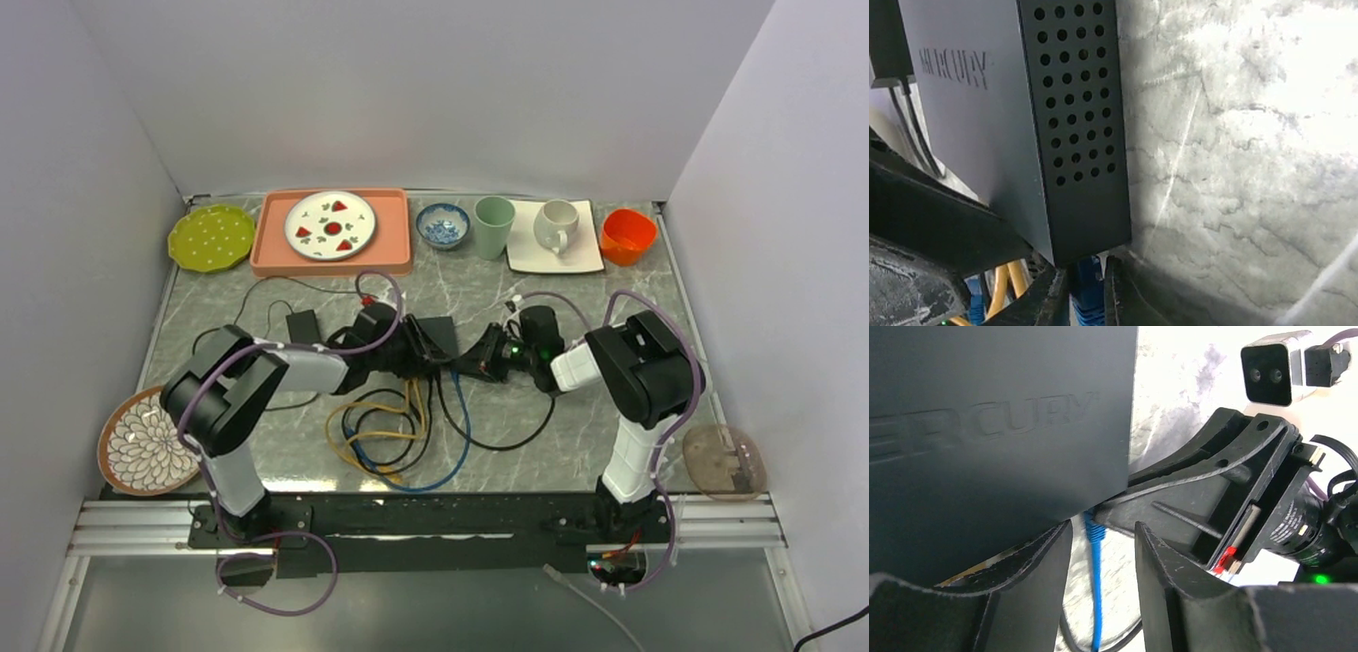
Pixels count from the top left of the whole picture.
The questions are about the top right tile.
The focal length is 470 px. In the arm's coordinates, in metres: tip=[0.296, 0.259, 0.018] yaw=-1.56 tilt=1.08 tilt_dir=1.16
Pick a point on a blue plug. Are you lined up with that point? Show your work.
Blue plug: at (1090, 290)
Spot straight below the gripper: (1088, 268)
Offset right in the image ≈ 0.006 m
Offset up in the image ≈ -0.004 m
Image right, in the arm's axes = (cos(yaw), sin(yaw)) = (cos(-1.56), sin(-1.56)) = (0.011, -1.000)
Image up, in the arm's axes = (-sin(yaw), cos(yaw)) = (1.000, 0.011)
Move = offset right × image right + offset up × image up = 0.006 × (0.011, -1.000) + (-0.004) × (1.000, 0.011) = (-0.004, -0.006) m
Goal = tip + move = (0.296, 0.259) + (-0.004, -0.006) = (0.292, 0.253) m
Distance to move = √((-0.004)² + (-0.006)²) = 0.007 m
Lined up (within 0.02 m)? 0.007 < 0.02, so yes
